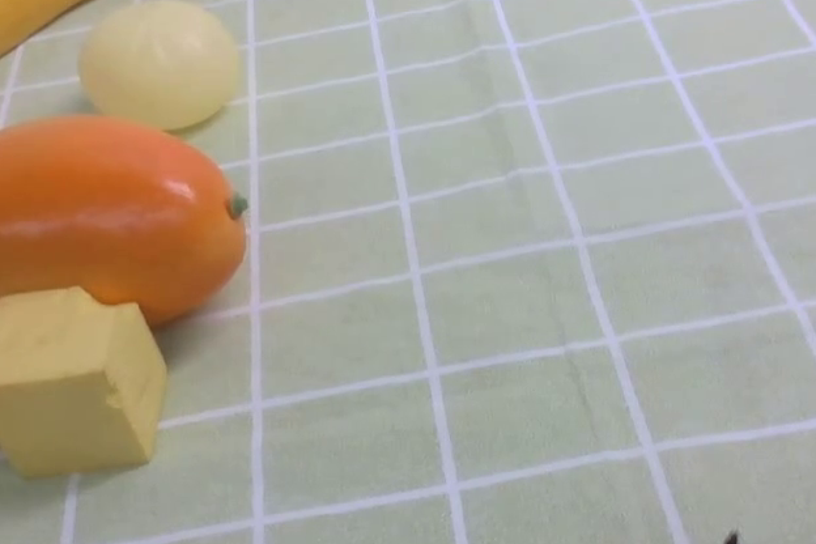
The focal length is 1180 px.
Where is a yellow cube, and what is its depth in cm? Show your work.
Pixel: (69, 364)
Opposite edges: (57, 291), (77, 473)
Span in pixels = √((77 - 57)² + (473 - 291)²) = 183 px
Real span ≈ 4.9 cm
Depth = focal length · real span / span in pixels = 1180 · 4.9 / 183 = 31.6 cm
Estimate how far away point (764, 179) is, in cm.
35.6
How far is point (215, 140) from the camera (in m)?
0.428
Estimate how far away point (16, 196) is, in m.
0.328
